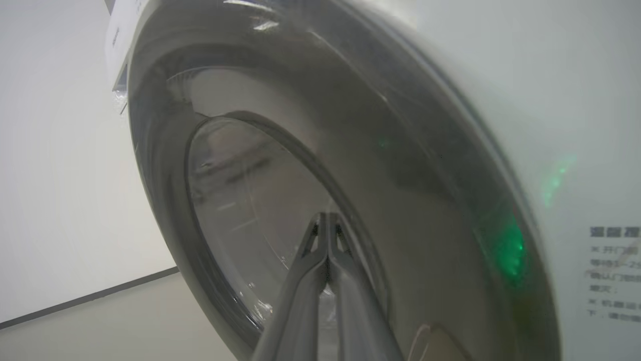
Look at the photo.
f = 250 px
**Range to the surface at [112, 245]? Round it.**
The distance between the lens and the surface at [112, 245] is 117 cm.

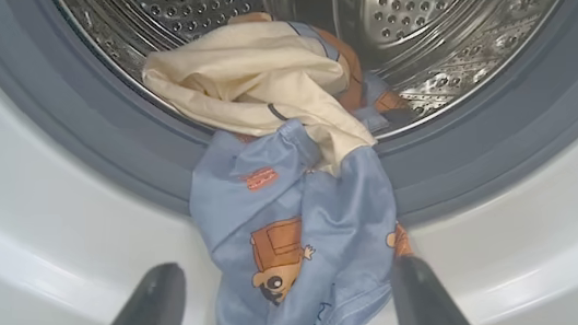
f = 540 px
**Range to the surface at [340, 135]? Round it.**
The distance between the lens and the surface at [340, 135] is 28 cm.

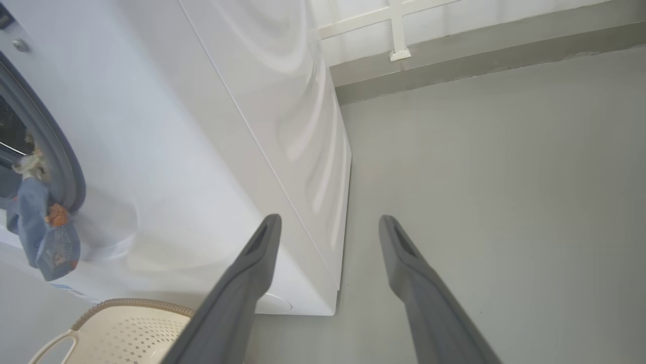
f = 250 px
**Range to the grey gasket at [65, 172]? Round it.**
The distance between the lens and the grey gasket at [65, 172] is 24 cm.

